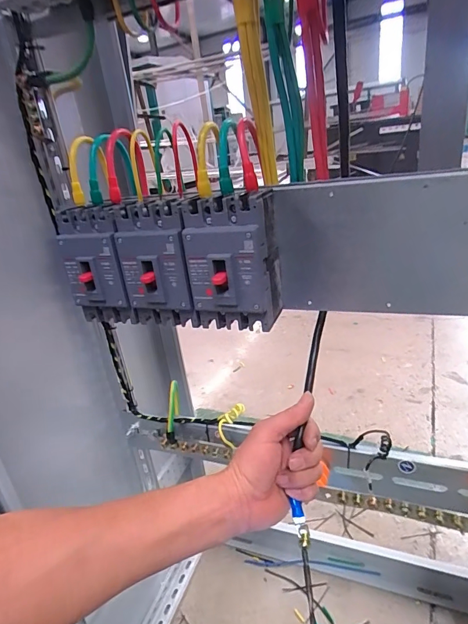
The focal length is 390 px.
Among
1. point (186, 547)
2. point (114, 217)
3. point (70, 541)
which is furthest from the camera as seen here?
point (114, 217)

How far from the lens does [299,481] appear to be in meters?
0.394

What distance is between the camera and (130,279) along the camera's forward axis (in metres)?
0.406

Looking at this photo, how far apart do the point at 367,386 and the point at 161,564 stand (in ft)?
3.521

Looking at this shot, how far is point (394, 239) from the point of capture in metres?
0.364

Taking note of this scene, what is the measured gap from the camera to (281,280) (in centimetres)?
41.6

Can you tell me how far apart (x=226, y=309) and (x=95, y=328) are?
0.855ft

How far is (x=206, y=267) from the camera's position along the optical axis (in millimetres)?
365

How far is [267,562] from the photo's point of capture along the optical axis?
0.798 meters

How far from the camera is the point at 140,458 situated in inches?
25.28

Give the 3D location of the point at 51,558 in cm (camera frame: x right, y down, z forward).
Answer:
(-13.8, 18.6, 29.2)

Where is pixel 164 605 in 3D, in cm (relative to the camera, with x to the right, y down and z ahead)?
(-13.4, 56.1, 74.0)

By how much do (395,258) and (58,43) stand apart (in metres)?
0.458

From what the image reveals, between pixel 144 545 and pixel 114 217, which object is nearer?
pixel 144 545

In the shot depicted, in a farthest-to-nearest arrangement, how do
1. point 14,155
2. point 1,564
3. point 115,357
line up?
1. point 115,357
2. point 14,155
3. point 1,564

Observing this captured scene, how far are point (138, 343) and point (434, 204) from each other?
548 millimetres

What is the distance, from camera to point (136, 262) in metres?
0.391

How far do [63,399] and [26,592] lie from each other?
33.3cm

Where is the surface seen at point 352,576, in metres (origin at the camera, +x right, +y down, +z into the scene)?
(0.230, 0.514, 0.752)

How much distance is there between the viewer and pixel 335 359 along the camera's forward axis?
146.9 cm

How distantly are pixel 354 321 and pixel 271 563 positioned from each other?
3.866 ft
